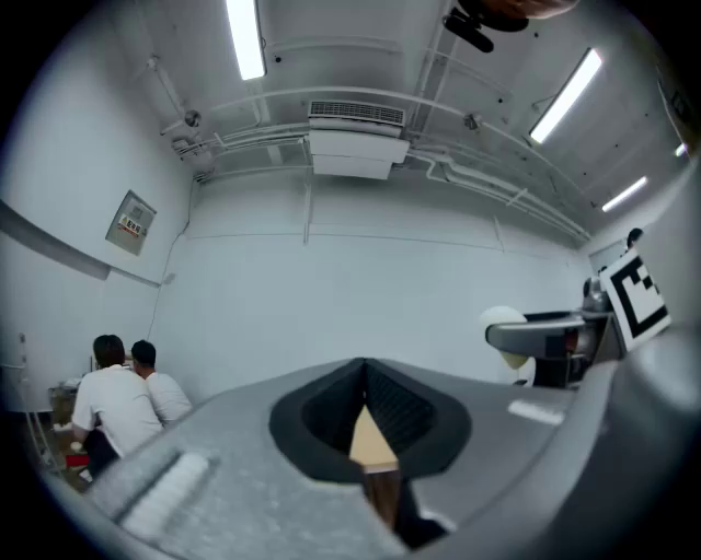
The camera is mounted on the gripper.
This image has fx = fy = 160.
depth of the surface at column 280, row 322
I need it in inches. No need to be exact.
53in

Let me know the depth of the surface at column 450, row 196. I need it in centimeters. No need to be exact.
194cm

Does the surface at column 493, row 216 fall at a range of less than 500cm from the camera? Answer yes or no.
yes

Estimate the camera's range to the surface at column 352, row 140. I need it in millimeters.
1242mm

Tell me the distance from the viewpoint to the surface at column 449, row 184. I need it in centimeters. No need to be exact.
201cm

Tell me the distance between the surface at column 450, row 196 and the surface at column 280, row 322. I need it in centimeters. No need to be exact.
252cm

